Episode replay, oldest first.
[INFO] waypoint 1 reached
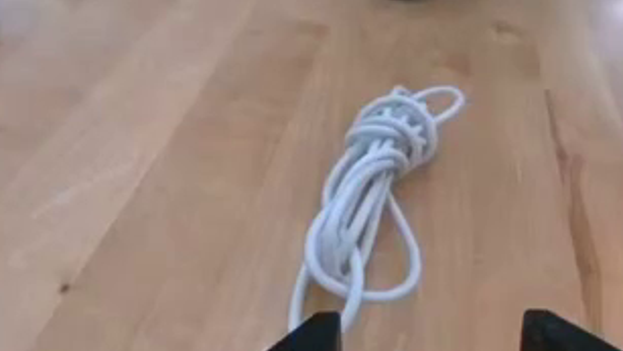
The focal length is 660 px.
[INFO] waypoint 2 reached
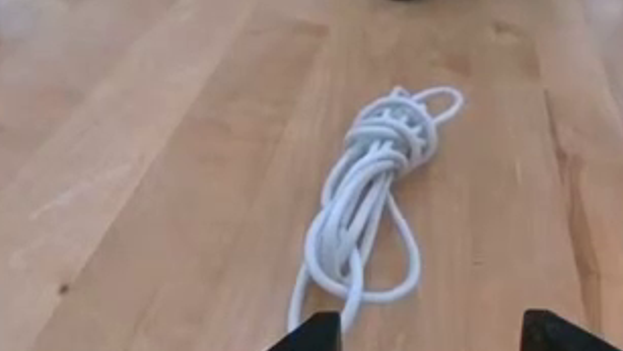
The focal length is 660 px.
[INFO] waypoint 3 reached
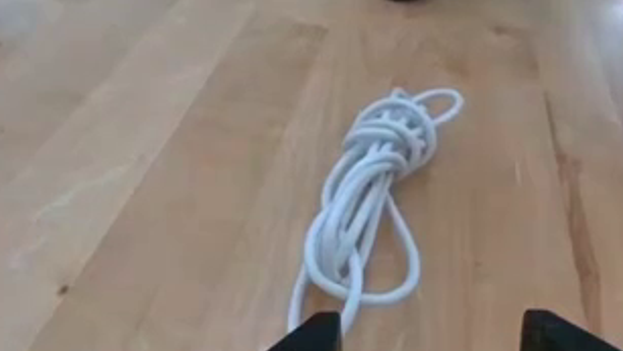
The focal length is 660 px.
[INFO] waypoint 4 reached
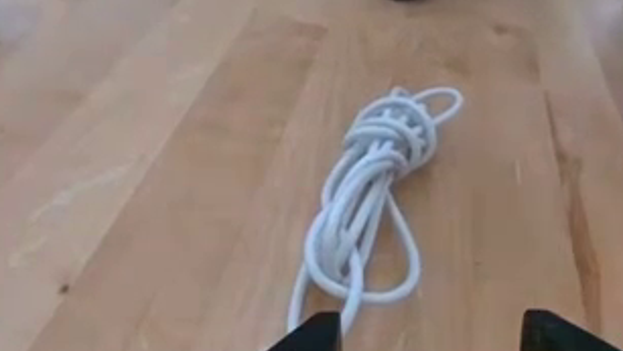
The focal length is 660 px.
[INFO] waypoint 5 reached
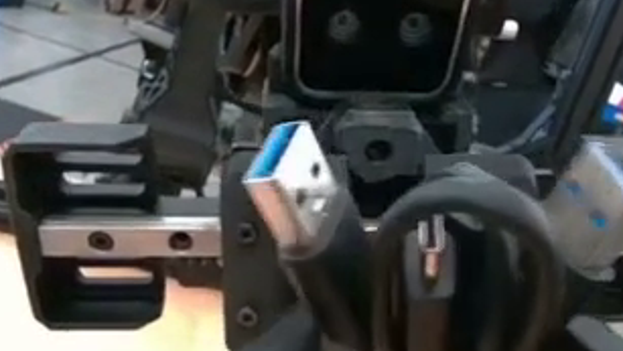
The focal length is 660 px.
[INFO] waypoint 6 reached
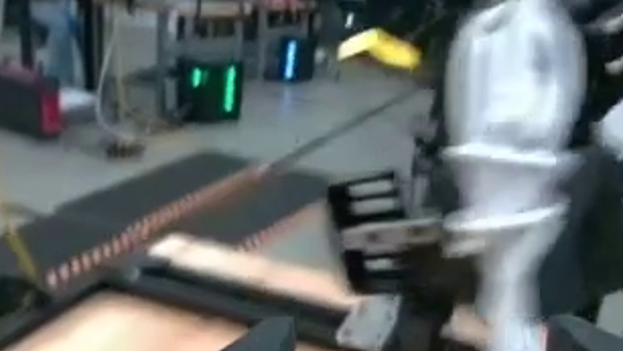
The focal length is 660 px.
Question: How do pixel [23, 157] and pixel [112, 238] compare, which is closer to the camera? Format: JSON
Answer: {"value": "pixel [112, 238]"}

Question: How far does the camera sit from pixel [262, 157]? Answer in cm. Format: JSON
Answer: {"value_cm": 415}

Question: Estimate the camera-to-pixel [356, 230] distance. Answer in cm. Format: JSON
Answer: {"value_cm": 31}

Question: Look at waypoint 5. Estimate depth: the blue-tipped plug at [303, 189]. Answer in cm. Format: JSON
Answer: {"value_cm": 9}

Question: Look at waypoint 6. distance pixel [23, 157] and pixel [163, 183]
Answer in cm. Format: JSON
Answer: {"value_cm": 81}

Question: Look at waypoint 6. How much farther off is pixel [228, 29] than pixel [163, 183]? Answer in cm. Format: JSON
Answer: {"value_cm": 155}

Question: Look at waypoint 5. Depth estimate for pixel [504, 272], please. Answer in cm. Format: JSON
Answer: {"value_cm": 9}

